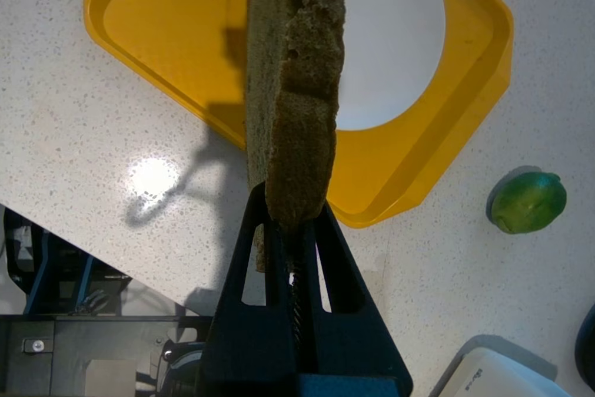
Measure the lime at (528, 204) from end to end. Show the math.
Physical size ≈ 6.5 cm
Edge pixels: (514, 177), (540, 228)
Size in pixels = √((540 − 514)² + (228 − 177)²) = 57 px
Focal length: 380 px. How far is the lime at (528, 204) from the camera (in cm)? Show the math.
Depth = focal length × physical size / size in pixels = 380 × 6.5 / 57 = 43.3 cm
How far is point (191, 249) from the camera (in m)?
0.441
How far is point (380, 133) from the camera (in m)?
0.441
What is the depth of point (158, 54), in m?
0.390
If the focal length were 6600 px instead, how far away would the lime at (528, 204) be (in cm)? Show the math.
Depth = focal length × physical size / size in pixels = 6600 × 6.5 / 57 = 752.6 cm
